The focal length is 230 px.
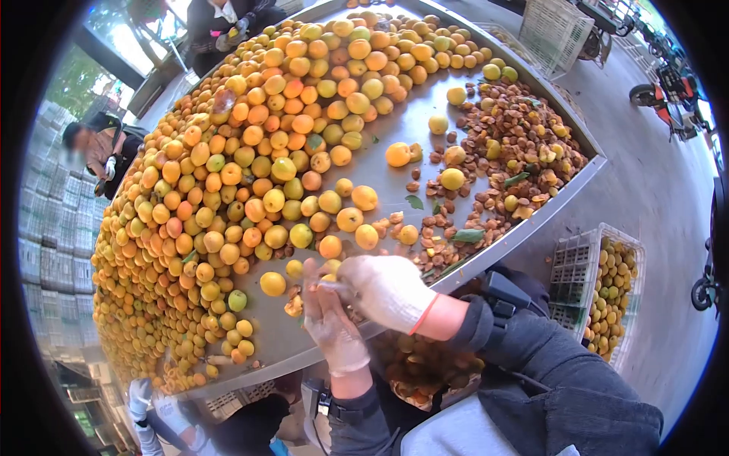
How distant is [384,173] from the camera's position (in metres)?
0.454

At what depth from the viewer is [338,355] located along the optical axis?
24.9 centimetres

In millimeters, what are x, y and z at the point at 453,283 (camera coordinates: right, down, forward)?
(121, 82, 343)

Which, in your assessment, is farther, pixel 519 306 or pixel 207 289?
pixel 207 289

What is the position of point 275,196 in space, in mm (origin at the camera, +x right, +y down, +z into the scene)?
(-185, -63, 404)

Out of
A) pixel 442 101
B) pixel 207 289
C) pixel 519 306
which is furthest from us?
pixel 442 101

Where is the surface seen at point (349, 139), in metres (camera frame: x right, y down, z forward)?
(-0.051, -0.182, 0.443)

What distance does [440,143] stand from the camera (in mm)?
444

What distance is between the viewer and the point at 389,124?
48.5cm

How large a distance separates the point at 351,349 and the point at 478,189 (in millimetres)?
365

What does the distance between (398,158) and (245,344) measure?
0.498 metres

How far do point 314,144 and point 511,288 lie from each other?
0.435m

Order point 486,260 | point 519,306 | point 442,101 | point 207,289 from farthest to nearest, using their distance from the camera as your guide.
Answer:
point 442,101 > point 207,289 > point 486,260 > point 519,306

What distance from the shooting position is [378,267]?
10.36 inches

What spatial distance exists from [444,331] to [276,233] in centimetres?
33.9

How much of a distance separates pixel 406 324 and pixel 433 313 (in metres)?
0.034

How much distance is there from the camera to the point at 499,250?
1.124ft

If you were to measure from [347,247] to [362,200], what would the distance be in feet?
0.297

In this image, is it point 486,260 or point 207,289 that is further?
point 207,289

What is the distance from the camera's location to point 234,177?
0.397m

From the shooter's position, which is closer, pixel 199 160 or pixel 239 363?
pixel 199 160

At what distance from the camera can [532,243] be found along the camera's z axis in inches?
30.88

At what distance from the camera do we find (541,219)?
341 millimetres
